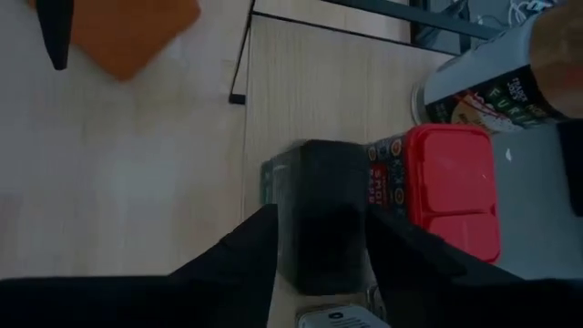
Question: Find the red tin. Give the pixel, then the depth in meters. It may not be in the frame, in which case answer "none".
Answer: column 452, row 186, 0.138 meters

